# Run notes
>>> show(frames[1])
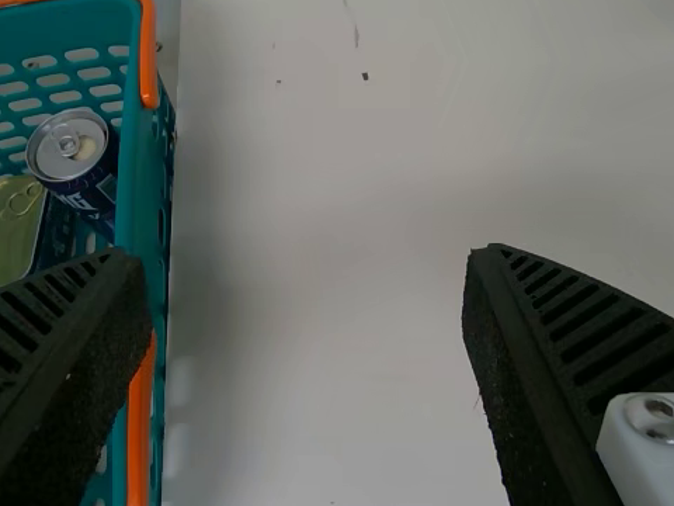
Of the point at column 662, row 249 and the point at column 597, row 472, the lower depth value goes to the point at column 597, row 472.
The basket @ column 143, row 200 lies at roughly 284 mm from the camera.
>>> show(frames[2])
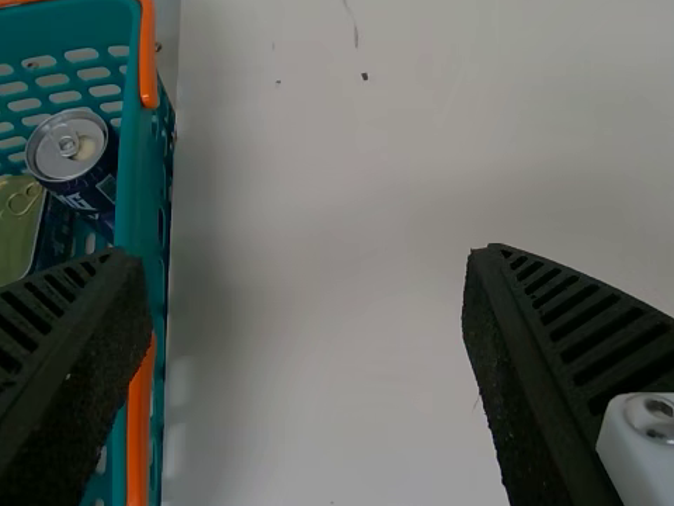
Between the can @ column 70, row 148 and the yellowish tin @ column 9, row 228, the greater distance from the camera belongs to the yellowish tin.
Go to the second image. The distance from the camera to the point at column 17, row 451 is 71 mm.
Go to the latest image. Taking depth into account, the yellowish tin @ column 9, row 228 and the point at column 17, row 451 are 451 mm apart.
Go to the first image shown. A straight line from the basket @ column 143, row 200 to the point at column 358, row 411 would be 154 mm long.
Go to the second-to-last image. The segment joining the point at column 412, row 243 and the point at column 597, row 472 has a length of 243 mm.
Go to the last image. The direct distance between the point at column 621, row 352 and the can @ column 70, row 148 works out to 348 mm.
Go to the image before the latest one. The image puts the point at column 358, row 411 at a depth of 280 mm.
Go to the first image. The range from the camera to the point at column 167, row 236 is 327 mm.
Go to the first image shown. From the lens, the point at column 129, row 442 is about 223 mm away.
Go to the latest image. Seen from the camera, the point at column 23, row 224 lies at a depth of 454 mm.
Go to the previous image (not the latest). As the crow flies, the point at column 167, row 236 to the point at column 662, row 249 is 279 mm.
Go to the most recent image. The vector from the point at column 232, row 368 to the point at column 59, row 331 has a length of 209 mm.
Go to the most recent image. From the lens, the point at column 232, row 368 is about 295 mm away.
